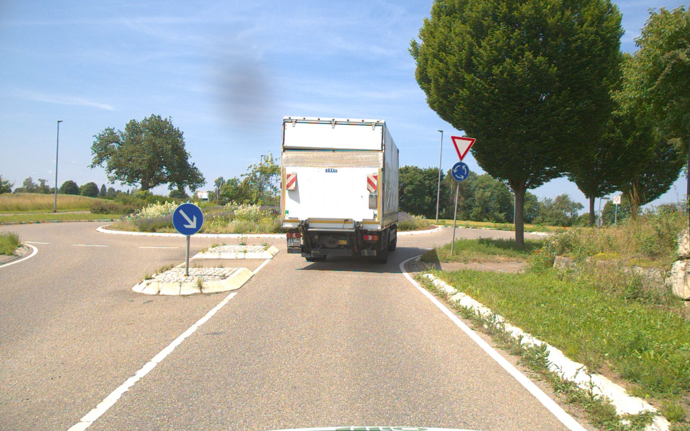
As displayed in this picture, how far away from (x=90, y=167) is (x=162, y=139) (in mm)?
9623

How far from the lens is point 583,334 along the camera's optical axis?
20.5 feet

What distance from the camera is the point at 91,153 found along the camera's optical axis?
75541 millimetres

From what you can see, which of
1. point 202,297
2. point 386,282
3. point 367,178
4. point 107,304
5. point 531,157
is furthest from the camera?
point 531,157

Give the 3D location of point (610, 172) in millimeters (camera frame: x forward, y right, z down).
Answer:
(26631, 11907, -1712)

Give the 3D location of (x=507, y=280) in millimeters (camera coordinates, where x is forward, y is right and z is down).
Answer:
(10966, 2966, 1233)

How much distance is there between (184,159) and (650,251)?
2872 inches

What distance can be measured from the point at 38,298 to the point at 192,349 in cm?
482

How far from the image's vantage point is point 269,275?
13.1 metres

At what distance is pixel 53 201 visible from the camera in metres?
60.6

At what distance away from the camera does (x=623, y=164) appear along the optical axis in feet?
86.2

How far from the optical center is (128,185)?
261 feet

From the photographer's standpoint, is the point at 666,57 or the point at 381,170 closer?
the point at 666,57

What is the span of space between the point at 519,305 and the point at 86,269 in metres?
10.9

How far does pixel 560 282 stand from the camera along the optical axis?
413 inches

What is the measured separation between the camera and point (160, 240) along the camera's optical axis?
25.5 metres

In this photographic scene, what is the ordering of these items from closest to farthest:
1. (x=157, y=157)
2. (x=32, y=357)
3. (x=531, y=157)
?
1. (x=32, y=357)
2. (x=531, y=157)
3. (x=157, y=157)

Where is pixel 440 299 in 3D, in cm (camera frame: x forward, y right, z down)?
(1002, 155, 143)

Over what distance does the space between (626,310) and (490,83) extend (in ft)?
43.5

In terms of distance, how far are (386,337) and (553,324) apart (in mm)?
1980

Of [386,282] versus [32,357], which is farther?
[386,282]

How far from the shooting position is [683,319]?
7.16 metres

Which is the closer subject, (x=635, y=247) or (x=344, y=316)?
(x=344, y=316)
